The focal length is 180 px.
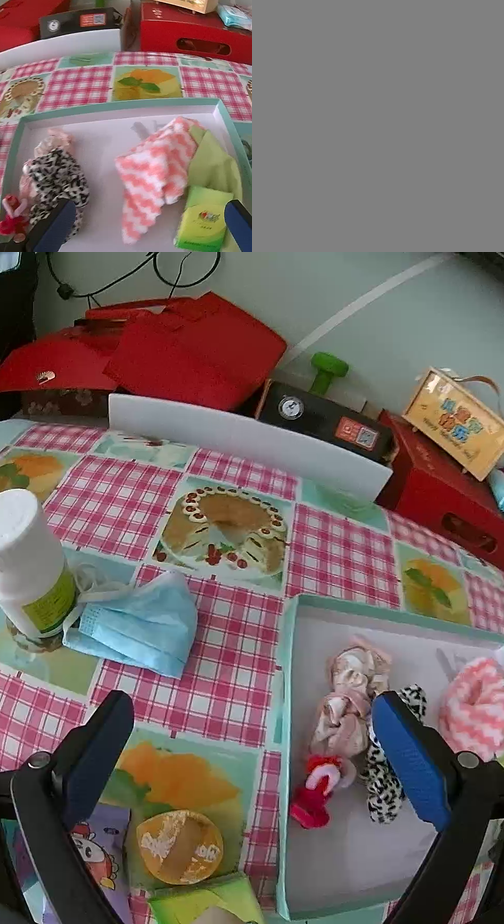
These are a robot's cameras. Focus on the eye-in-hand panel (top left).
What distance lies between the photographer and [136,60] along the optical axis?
33.2 cm

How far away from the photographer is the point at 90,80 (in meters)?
0.309

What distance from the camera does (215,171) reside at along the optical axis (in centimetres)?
16.1

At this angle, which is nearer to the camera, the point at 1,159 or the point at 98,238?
the point at 98,238

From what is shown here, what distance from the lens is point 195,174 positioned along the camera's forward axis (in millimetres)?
165

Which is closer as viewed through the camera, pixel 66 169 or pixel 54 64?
pixel 66 169

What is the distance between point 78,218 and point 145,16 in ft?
1.508

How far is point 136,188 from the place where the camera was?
162 mm

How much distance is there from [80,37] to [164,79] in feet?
0.760

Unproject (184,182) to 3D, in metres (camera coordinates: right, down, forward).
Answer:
(0.051, 0.050, 0.147)

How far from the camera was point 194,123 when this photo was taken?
0.658 ft

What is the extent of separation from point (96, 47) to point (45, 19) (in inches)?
6.02

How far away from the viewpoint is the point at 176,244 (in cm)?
13.5

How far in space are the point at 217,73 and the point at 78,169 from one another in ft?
0.977

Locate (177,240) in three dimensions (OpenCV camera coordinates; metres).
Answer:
(0.046, 0.106, 0.137)

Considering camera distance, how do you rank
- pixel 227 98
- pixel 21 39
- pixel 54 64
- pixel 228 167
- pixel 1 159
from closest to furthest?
pixel 228 167 → pixel 1 159 → pixel 227 98 → pixel 54 64 → pixel 21 39

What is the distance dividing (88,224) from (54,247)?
4.31 inches

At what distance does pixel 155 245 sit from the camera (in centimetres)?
15.2

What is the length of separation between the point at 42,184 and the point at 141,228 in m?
0.106

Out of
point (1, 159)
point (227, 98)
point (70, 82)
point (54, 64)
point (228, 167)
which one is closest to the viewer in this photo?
point (228, 167)

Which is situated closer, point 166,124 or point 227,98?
point 166,124

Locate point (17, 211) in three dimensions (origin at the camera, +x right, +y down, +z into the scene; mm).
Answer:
(-119, 85, 150)

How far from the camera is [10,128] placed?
267 mm
